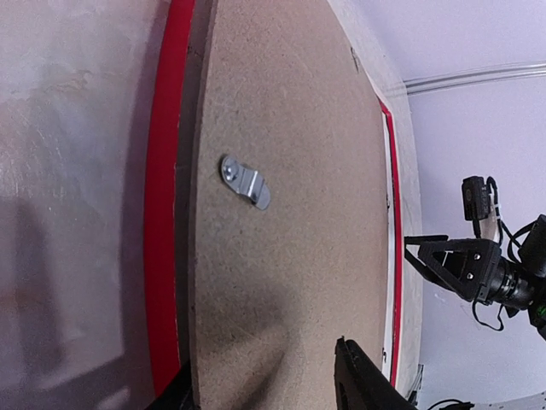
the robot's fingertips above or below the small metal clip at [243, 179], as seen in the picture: below
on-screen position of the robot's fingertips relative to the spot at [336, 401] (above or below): above
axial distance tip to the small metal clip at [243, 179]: 0.03 meters
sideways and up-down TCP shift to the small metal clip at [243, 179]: left by 0.01 meters, up by 0.05 meters
